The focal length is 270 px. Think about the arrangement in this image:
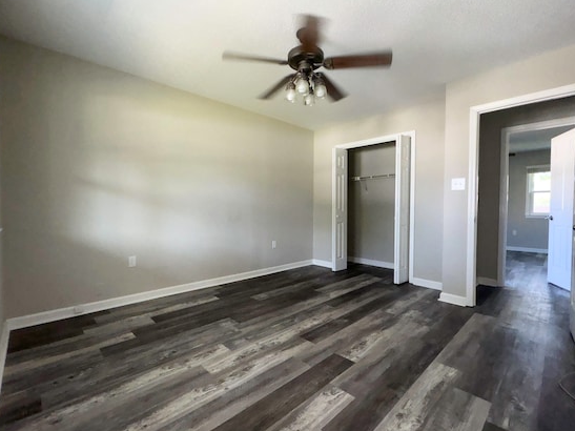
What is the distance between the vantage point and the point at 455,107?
10.1 ft

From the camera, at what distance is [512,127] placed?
374cm

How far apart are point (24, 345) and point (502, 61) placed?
4.90 meters

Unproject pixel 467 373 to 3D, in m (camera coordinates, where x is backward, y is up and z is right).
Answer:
(-1.82, -1.06, 1.21)

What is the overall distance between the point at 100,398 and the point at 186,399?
0.51m

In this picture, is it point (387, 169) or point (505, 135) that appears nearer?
point (505, 135)

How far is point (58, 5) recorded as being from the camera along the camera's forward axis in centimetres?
204

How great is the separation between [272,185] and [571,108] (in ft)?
13.2

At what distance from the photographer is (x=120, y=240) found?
3.07m

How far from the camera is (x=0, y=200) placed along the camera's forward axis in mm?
2356

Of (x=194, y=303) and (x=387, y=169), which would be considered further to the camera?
(x=387, y=169)

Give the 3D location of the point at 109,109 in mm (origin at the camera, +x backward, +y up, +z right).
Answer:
(-2979, 1134, -1900)

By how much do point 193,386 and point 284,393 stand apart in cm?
57

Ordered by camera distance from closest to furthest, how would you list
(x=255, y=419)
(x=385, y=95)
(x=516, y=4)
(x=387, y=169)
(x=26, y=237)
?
(x=255, y=419)
(x=516, y=4)
(x=26, y=237)
(x=385, y=95)
(x=387, y=169)

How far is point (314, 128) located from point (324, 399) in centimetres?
440

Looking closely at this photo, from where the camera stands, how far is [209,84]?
327 cm

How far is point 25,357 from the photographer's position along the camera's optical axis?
204 centimetres

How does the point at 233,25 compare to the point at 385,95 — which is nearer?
the point at 233,25

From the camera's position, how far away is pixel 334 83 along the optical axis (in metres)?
3.12

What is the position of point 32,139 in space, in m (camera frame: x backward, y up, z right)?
(-2.58, 0.70, -2.35)

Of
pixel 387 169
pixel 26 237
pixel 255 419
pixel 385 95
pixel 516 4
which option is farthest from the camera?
pixel 387 169

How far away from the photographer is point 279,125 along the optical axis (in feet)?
15.1

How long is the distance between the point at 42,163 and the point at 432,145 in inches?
175
